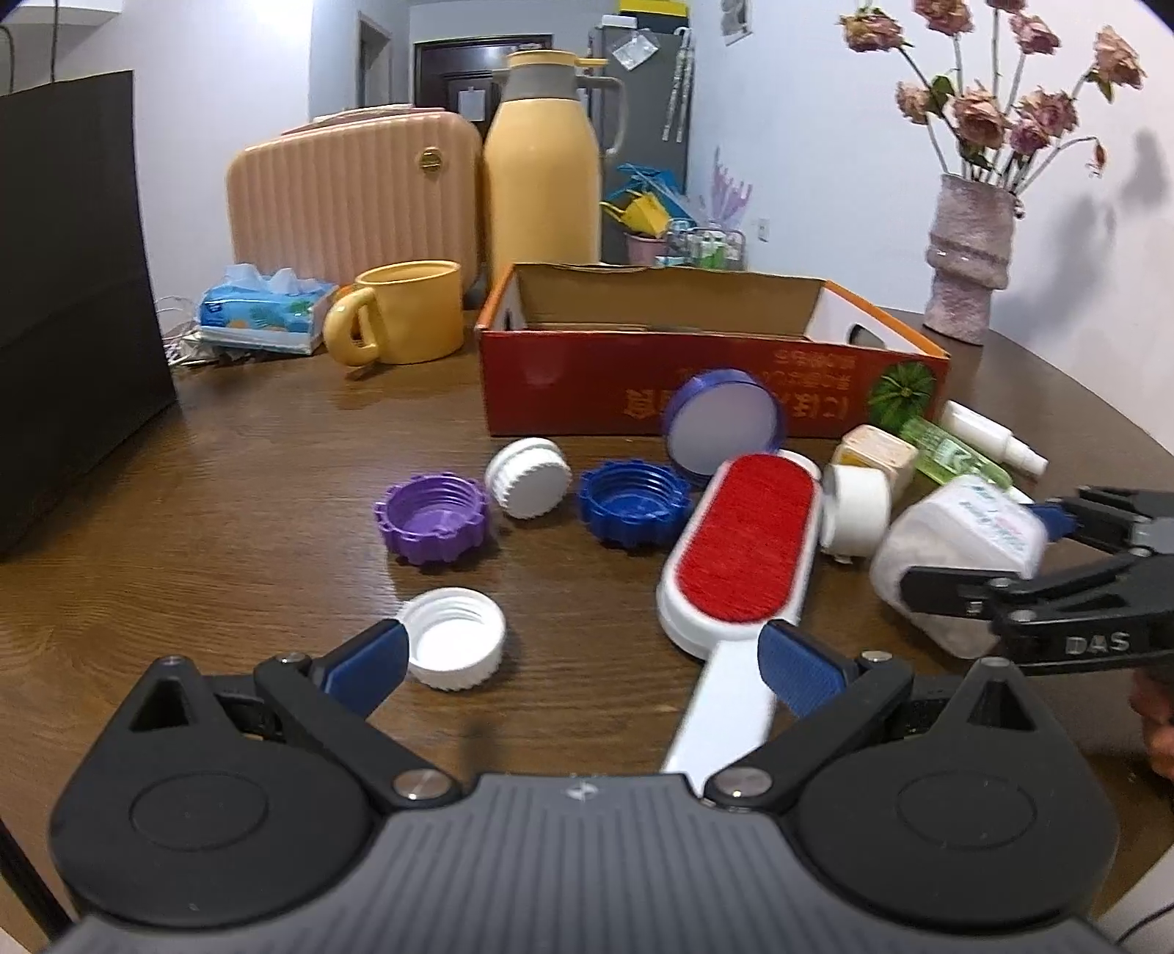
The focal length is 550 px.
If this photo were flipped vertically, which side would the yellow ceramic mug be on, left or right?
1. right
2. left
2. left
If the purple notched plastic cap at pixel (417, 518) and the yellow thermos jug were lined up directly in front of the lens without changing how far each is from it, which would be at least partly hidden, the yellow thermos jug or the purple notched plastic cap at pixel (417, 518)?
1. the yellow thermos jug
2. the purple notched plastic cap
1. the yellow thermos jug
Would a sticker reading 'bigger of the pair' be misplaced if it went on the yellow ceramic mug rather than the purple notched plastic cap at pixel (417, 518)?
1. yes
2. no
2. no
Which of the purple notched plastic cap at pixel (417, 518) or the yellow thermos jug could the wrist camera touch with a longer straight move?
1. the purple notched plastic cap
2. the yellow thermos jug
2. the yellow thermos jug
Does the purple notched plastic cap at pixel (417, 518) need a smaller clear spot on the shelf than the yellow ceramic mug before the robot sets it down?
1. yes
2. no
1. yes
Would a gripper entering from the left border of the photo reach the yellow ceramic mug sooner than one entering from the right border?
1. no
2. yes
2. yes
